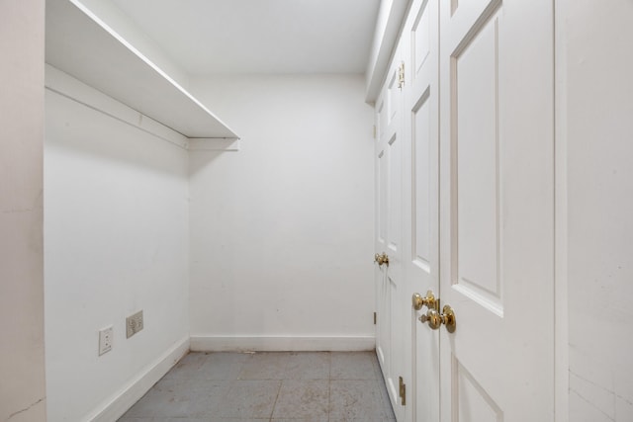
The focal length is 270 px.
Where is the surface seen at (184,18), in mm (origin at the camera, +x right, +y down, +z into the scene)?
(-759, -1109, 1562)

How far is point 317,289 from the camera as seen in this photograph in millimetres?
2146

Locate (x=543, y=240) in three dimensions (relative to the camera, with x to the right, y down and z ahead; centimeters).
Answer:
(34, 4, 40)

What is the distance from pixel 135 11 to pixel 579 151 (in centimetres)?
205

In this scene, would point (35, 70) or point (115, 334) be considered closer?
point (35, 70)

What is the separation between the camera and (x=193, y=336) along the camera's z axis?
7.03ft

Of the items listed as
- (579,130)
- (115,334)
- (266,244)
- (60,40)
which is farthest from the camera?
(266,244)

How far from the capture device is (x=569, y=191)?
35 cm

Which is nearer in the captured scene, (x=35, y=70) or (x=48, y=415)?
(x=35, y=70)

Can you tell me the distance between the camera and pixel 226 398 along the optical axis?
1589 mm

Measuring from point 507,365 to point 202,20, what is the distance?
2.03 meters

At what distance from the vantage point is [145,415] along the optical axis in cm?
147

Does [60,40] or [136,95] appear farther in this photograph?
[136,95]

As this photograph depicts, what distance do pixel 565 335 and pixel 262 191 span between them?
1965mm

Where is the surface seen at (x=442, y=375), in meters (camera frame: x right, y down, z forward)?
(0.35, 0.46, 0.76)

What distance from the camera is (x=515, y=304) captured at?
461mm

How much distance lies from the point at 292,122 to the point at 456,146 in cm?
163

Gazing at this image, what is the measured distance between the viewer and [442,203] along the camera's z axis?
2.49ft

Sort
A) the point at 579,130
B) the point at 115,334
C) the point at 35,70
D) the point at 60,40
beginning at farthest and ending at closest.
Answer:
1. the point at 115,334
2. the point at 60,40
3. the point at 35,70
4. the point at 579,130

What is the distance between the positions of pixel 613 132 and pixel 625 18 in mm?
116

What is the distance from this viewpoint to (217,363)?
1967 millimetres

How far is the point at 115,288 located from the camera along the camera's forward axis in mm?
1450

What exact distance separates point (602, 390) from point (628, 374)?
0.13 feet
